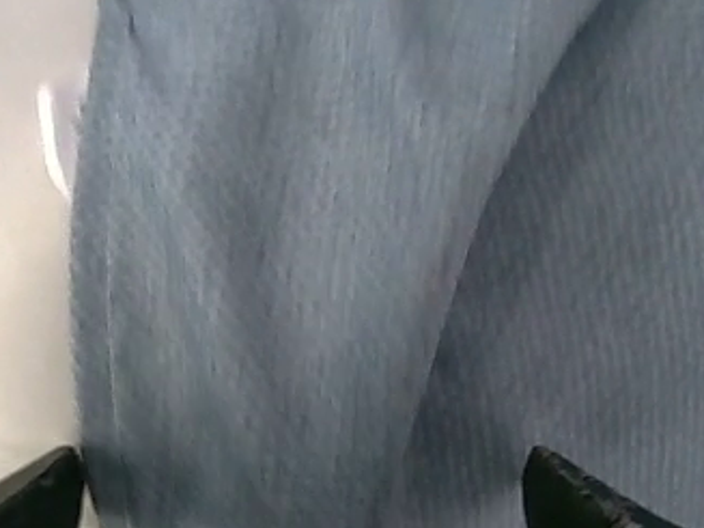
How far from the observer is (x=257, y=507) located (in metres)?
0.142

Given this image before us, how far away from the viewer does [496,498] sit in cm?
15.7

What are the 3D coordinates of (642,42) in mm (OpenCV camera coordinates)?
(48, -36, 146)

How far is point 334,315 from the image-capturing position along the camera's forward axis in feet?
0.428

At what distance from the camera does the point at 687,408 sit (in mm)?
154

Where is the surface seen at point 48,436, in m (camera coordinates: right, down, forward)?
(-0.054, 0.031, 0.149)

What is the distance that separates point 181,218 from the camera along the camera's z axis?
0.131 metres

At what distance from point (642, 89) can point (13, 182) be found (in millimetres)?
105

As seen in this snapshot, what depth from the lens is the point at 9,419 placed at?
148 mm

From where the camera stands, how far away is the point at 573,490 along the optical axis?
0.411 feet

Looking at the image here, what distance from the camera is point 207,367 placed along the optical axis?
0.135 meters

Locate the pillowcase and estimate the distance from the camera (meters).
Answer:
(276, 255), 0.131 meters

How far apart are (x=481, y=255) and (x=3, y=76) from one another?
0.085 metres

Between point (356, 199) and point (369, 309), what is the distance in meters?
0.016

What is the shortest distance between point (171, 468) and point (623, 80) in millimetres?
100
